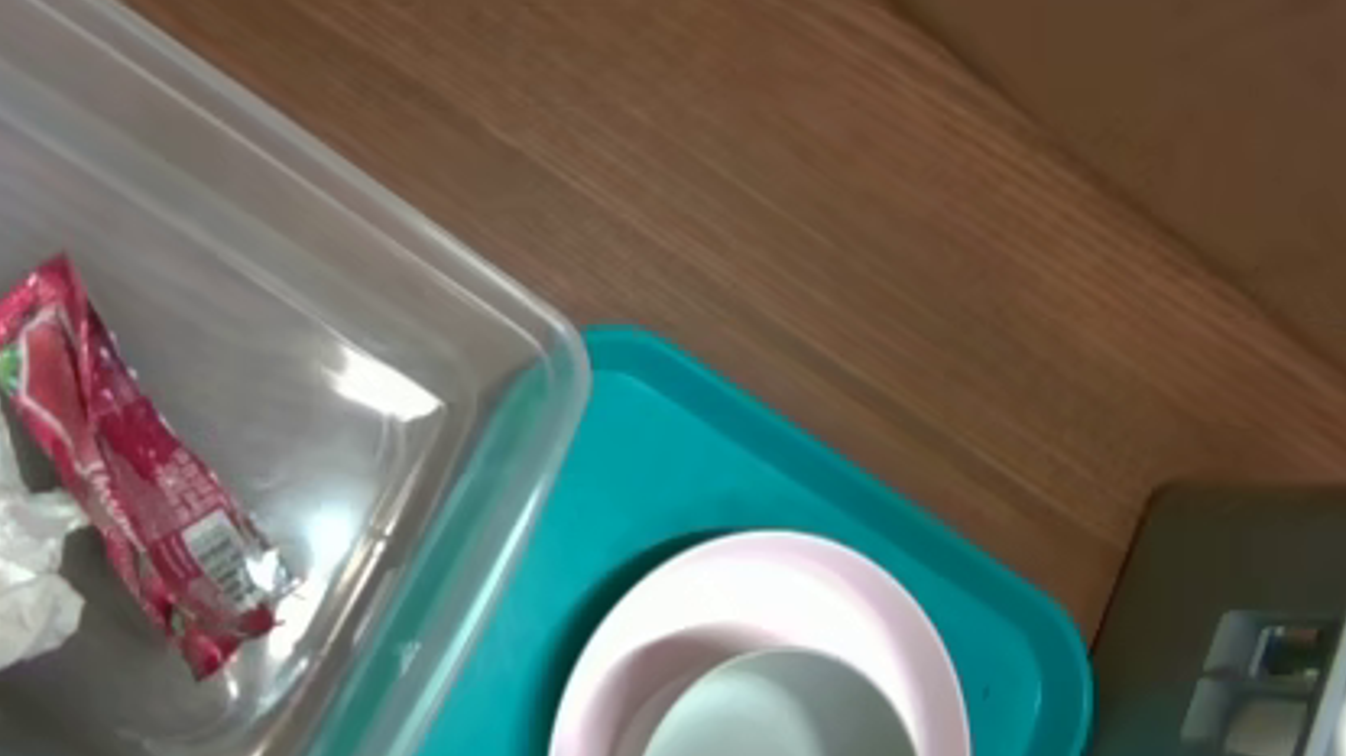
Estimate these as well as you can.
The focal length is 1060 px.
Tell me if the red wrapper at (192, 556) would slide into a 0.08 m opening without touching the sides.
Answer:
yep
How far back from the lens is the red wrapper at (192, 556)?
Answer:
34 cm
